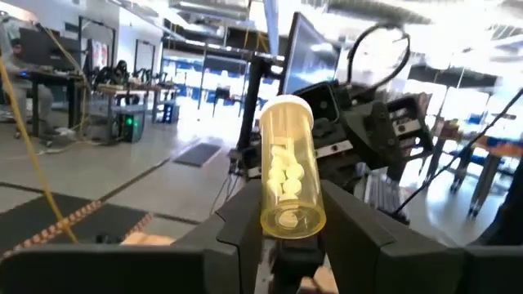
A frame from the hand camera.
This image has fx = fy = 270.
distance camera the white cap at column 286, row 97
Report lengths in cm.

12.1

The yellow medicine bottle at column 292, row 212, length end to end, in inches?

2.4

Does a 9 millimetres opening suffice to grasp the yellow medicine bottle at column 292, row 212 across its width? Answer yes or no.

no

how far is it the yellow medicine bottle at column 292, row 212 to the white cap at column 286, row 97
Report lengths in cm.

5.5

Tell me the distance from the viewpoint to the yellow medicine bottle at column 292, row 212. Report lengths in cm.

9.0

